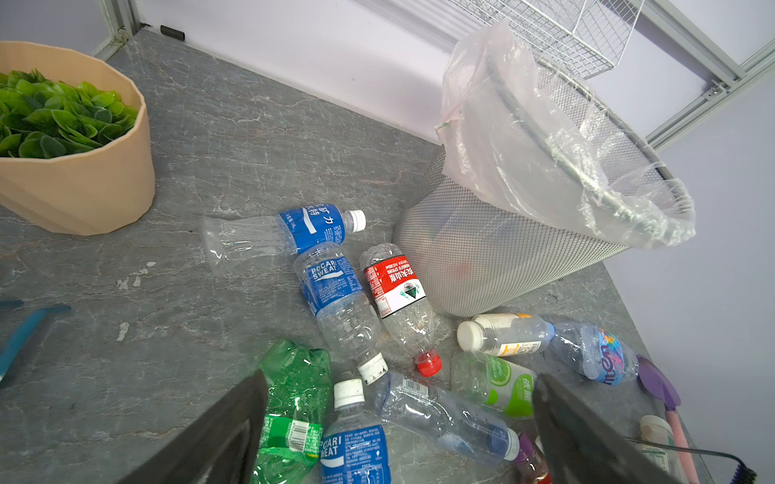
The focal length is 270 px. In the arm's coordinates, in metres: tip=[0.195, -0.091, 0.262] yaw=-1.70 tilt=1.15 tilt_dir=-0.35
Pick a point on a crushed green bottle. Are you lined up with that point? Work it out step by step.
Crushed green bottle: pixel (297, 368)
Where the gripper would land, going straight down: (287, 432)
Offset right in the image: about -0.003 m
Offset up in the image: about 0.049 m
Image right, in the arm's axes = (cos(yaw), sin(yaw)) = (cos(-1.70), sin(-1.70)) = (-0.129, -0.992)
Image up, in the arm's axes = (-sin(yaw), cos(yaw)) = (0.992, -0.129)
Move = offset right * image right + offset up * image up = -0.003 * (-0.129, -0.992) + 0.049 * (0.992, -0.129) = (0.049, -0.003) m
Goal = tip + move = (0.195, -0.091) + (0.049, -0.003) = (0.244, -0.094) m
Distance to move = sqrt(0.049^2 + (-0.003)^2) = 0.049 m
Lined up (within 0.02 m)? 0.049 >= 0.02, so no
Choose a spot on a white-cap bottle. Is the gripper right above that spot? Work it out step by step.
White-cap bottle: pixel (504, 335)
Where the gripper would land, going straight down: (287, 432)
Offset right in the image: about 0.274 m
Offset up in the image: about 0.110 m
Image right, in the arm's axes = (cos(yaw), sin(yaw)) = (cos(-1.70), sin(-1.70)) = (-0.129, -0.992)
Image up, in the arm's axes = (-sin(yaw), cos(yaw)) = (0.992, -0.129)
Move = offset right * image right + offset up * image up = 0.274 * (-0.129, -0.992) + 0.110 * (0.992, -0.129) = (0.074, -0.286) m
Goal = tip + move = (0.195, -0.091) + (0.074, -0.286) = (0.269, -0.377) m
Distance to move = sqrt(0.074^2 + (-0.286)^2) = 0.295 m
Lined up (within 0.02 m)? 0.295 >= 0.02, so no
